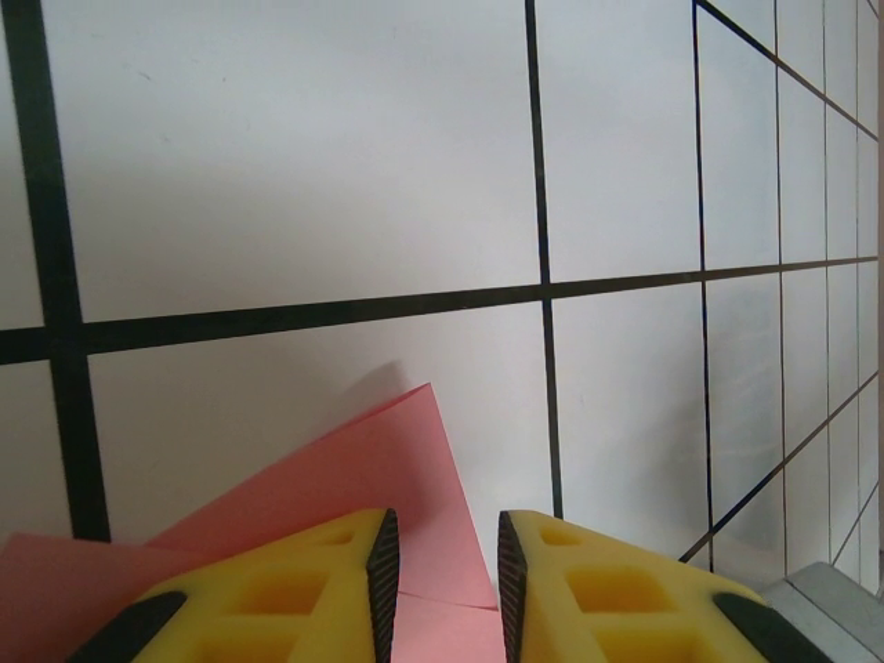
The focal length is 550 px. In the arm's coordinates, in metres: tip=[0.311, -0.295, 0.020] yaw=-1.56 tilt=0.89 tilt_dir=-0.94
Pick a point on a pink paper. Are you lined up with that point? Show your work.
Pink paper: pixel (388, 459)
Going straight down, the gripper lands at: (398, 516)
Error right in the picture ~ -0.002 m
Error up in the picture ~ 0.011 m
Picture right, in the arm's axes = (cos(yaw), sin(yaw)) = (cos(-1.56), sin(-1.56)) = (0.011, -1.000)
Picture up, in the arm's axes = (-sin(yaw), cos(yaw)) = (1.000, 0.011)
Move = error right * picture right + error up * picture up = -0.002 * (0.011, -1.000) + 0.011 * (1.000, 0.011) = (0.011, 0.002) m
New position = tip + move = (0.311, -0.295) + (0.011, 0.002) = (0.322, -0.293) m
Length of the move = sqrt(0.011**2 + 0.002**2) = 0.011 m
Lined up (within 0.02 m)? 0.011 < 0.02, so yes
